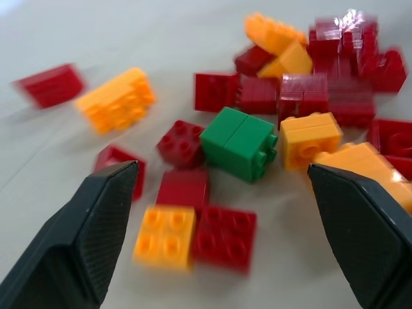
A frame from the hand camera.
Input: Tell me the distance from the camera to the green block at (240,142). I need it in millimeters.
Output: 153
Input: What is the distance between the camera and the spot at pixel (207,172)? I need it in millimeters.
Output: 163
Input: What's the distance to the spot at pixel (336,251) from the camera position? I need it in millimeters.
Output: 81
